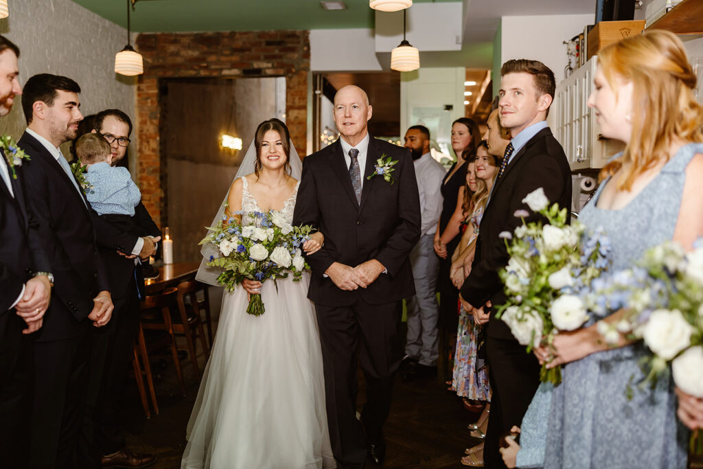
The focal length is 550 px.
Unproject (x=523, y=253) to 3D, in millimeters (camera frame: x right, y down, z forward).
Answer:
(472, 53, 1508)

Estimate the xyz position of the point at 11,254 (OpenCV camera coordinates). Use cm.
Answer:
(-131, 8, 211)

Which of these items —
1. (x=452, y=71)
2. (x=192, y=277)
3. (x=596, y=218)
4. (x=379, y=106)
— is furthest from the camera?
(x=379, y=106)

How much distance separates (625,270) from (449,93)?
6963 mm

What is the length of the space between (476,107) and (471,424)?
473 inches

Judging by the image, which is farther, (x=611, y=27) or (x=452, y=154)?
(x=452, y=154)

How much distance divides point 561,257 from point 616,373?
1.21 ft

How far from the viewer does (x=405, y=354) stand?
4.98 meters

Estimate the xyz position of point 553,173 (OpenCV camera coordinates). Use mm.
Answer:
(800, -242, 2172)

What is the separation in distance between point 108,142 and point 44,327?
125cm

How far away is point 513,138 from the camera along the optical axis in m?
2.38

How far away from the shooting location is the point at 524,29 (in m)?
5.32

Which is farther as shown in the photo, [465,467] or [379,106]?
[379,106]

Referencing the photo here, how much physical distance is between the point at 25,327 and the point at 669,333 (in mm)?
2258

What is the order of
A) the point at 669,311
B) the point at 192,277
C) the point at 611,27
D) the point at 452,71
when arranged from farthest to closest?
1. the point at 452,71
2. the point at 192,277
3. the point at 611,27
4. the point at 669,311

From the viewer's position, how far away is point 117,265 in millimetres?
3105

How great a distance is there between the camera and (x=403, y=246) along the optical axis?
3.01 meters

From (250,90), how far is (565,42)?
26.4ft

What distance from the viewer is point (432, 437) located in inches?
140

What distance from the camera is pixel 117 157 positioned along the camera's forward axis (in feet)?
11.1

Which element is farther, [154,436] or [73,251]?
[154,436]

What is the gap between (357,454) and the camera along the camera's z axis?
9.95ft

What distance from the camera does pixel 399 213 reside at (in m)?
3.09
